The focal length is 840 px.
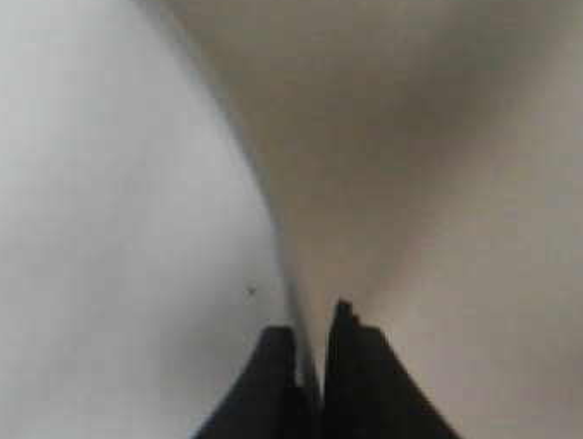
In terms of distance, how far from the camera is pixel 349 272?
232 millimetres

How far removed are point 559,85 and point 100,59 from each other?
12.3 cm

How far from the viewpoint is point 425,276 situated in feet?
0.734

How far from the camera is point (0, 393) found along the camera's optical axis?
0.162 meters

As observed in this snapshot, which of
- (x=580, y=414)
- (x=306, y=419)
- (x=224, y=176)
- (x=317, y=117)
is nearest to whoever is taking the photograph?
(x=306, y=419)

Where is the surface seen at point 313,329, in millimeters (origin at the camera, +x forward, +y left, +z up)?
(235, -6, -31)

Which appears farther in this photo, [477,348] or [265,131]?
[265,131]

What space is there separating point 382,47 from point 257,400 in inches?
5.84

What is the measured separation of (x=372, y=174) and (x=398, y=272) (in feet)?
0.091

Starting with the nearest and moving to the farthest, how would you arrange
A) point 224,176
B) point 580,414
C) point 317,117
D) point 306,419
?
point 306,419 → point 224,176 → point 580,414 → point 317,117

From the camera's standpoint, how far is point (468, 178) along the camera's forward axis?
220mm

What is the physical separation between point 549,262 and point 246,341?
0.331 ft

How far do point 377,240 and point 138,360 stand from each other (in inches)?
3.69

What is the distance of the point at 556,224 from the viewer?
0.699 ft

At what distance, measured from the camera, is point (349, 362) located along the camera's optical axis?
110 mm

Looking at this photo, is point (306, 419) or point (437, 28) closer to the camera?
point (306, 419)

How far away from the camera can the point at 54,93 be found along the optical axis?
14.7 cm

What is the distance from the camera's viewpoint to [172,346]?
15.0 cm

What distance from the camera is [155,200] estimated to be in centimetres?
14.5

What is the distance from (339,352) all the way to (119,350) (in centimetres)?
5.4

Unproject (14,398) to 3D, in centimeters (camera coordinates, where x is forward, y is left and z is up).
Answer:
(16.1, 5.1, -3.3)

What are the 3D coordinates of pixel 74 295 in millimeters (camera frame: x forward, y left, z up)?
(154, 39, -13)

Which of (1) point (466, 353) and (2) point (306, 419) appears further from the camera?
(1) point (466, 353)
